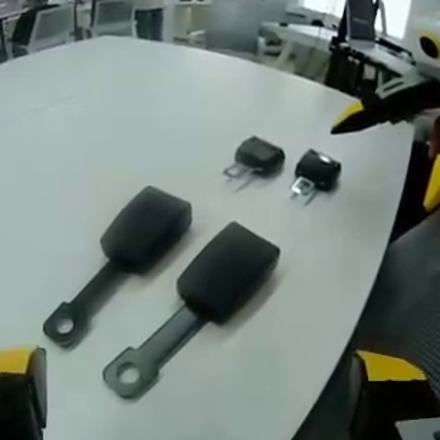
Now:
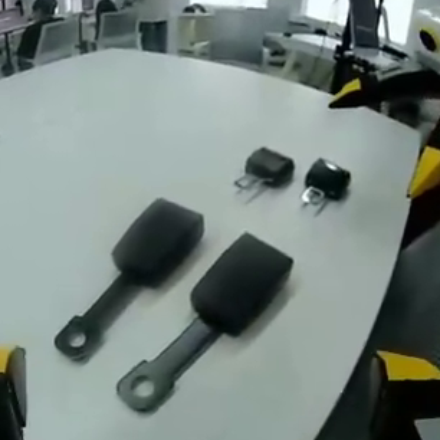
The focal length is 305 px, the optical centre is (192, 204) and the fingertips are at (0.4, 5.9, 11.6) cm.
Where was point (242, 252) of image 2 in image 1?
[229, 241]
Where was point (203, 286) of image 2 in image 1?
[189, 274]
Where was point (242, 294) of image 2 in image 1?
[228, 282]
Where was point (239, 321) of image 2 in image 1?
[224, 309]
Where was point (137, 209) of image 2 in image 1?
[126, 196]
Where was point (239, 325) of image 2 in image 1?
[224, 313]
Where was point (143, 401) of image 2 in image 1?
[128, 388]
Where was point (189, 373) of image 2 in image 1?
[174, 360]
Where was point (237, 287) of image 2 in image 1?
[224, 276]
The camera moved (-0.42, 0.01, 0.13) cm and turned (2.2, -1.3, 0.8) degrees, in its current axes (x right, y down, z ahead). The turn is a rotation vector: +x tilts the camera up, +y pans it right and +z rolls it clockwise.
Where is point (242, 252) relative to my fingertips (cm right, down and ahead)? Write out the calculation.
Same point in image 1: (229, 241)
Lens distortion: small
With the camera's turn undone = (229, 241) rotated by (-2.2, 1.3, -0.8) degrees = (237, 253)
Parallax in x = 237 - 242 = -5 px, too small to triangulate
Estimated depth: about 22.4 cm
Right of the camera = (x - centre x) * depth / focal length = (242 - 192) * 22.4 / 305 = 3.7 cm
Down from the camera = (y - centre y) * depth / focal length = (252 - 204) * 22.4 / 305 = 3.5 cm
From the fingertips = (right, down, depth) - fingertips = (3.7, 3.5, 22.4) - (0.4, 5.9, 11.6) = (3.3, -2.4, 10.8) cm
If I closed now, would that point be between the fingertips? no
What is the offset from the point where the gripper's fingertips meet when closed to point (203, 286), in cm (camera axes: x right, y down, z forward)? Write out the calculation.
Same point in image 1: (189, 274)
Lens distortion: small
With the camera's turn undone = (189, 274) rotated by (-2.2, 1.3, -0.8) degrees = (197, 286)
Parallax in x = 197 - 203 = -6 px, too small to triangulate
Estimated depth: about 20.5 cm
Right of the camera: about 0.8 cm
Down from the camera: about 5.7 cm
From the fingertips = (right, down, depth) - fingertips = (0.8, 5.7, 20.5) - (0.4, 5.9, 11.6) = (0.4, -0.2, 8.9) cm
If I closed now, would that point be between the fingertips? no
